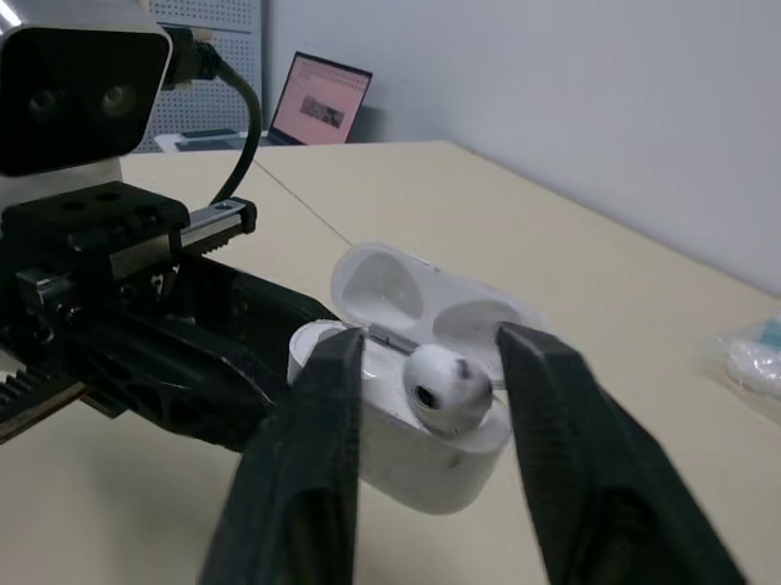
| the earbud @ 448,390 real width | 2 cm |
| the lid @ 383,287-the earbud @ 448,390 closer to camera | the earbud |
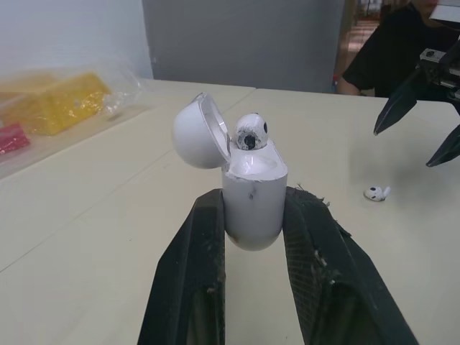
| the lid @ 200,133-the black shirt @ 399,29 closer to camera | the lid |
